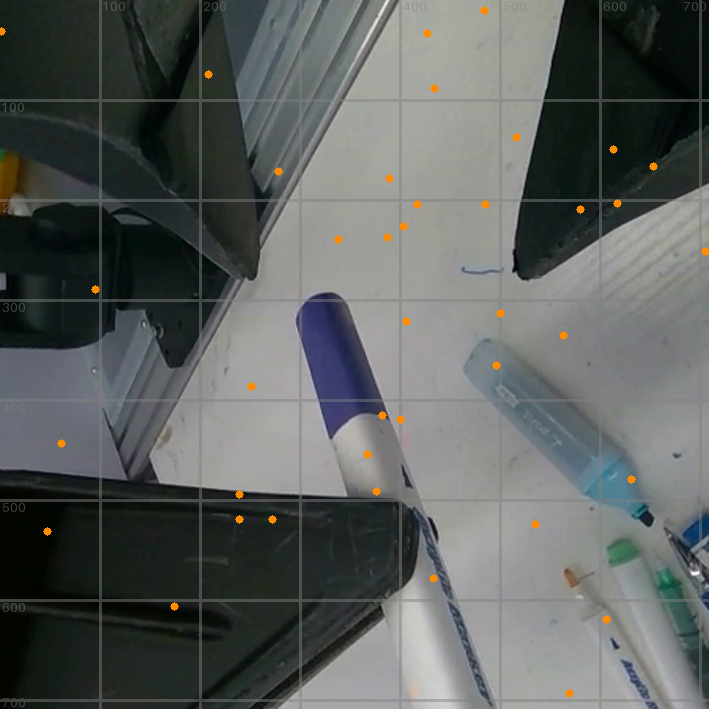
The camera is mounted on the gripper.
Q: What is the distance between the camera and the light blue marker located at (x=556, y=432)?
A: 25.3 cm
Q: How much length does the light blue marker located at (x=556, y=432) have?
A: 10.2 cm
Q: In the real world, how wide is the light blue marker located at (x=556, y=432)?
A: 2.3 cm
